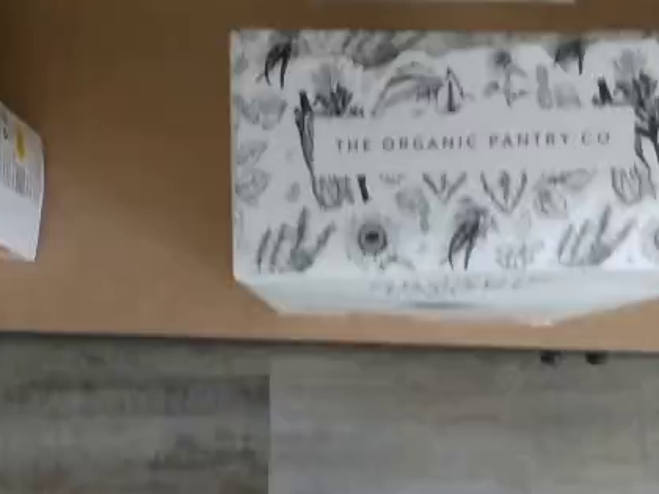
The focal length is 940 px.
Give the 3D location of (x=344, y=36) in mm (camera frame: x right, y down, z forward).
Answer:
(4, -53, 244)

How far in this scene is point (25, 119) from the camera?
0.430 metres

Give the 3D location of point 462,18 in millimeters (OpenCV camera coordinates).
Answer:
(59, -102, 435)

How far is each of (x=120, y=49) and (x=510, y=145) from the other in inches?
9.97

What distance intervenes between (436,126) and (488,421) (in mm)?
278

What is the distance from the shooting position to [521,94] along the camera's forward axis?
0.770ft

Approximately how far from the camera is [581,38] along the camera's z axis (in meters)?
0.238

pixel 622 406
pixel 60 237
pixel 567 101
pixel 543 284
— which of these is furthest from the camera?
pixel 622 406

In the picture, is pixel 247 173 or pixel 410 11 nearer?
pixel 247 173

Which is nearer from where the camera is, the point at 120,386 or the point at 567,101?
the point at 567,101

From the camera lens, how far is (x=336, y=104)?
23.9cm

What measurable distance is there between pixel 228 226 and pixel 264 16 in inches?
3.85

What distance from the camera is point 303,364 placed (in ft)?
1.600

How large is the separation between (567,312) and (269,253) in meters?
0.153

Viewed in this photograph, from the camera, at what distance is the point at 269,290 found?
279 millimetres

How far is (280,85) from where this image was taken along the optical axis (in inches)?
9.48

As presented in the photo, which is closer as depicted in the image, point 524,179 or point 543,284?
point 524,179

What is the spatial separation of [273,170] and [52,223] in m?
0.216

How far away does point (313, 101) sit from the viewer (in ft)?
0.786

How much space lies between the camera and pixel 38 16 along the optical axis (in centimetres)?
43.8

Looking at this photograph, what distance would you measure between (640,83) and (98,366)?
0.337 metres

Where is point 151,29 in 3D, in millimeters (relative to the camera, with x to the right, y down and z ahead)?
(-82, -100, 436)

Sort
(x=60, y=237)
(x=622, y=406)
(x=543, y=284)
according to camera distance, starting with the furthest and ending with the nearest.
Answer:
(x=622, y=406) → (x=60, y=237) → (x=543, y=284)
